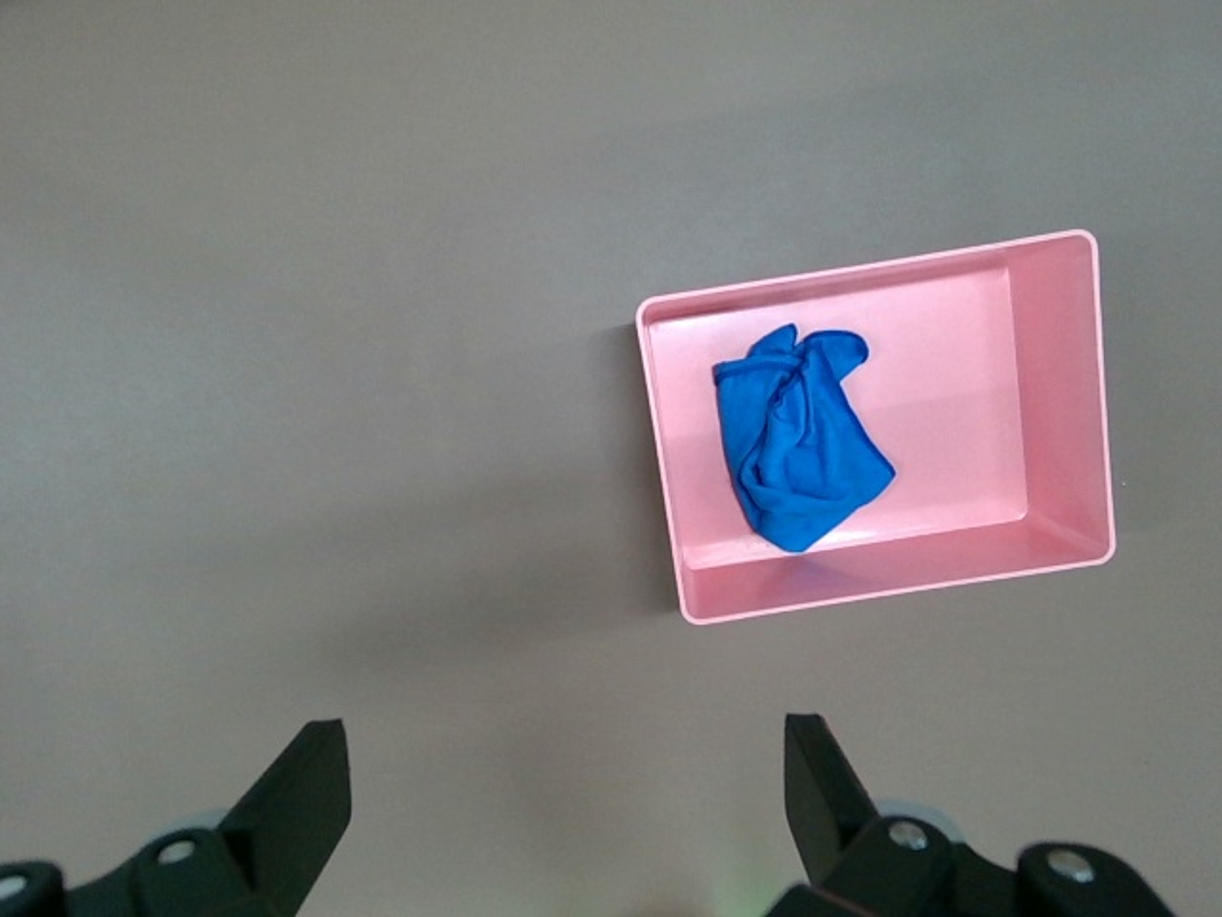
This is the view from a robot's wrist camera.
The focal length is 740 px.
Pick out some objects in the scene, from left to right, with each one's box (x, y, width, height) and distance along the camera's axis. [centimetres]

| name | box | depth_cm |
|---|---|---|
| pink plastic bin | [638, 231, 477, 394] | 61.5 |
| blue cloth | [714, 325, 181, 227] | 59.9 |

